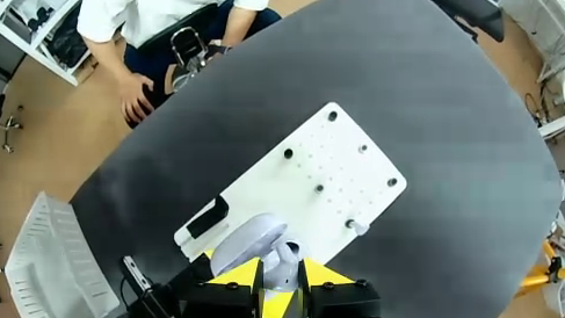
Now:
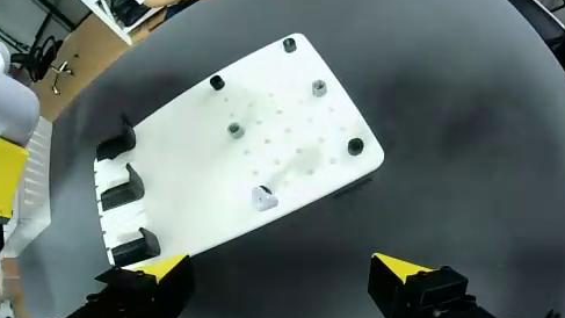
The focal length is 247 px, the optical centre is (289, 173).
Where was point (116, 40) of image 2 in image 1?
[61, 82]
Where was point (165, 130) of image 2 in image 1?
[253, 197]
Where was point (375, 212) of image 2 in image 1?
[407, 215]
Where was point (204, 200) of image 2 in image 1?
[310, 238]
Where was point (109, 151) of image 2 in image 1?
[203, 225]
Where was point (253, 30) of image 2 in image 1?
[291, 100]
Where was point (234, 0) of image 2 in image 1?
[257, 65]
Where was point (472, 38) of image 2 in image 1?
[439, 80]
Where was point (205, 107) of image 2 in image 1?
[283, 173]
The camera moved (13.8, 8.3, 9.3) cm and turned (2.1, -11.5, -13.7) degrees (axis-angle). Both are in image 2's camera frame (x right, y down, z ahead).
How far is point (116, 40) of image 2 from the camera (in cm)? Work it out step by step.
Match in image 1: (61, 82)
Lens distortion: too large to triangulate
Depth by eye ~ 156.4 cm
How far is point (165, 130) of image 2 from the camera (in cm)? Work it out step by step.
Match in image 1: (253, 197)
Lens distortion: too large to triangulate
Depth by eye ~ 22.9 cm
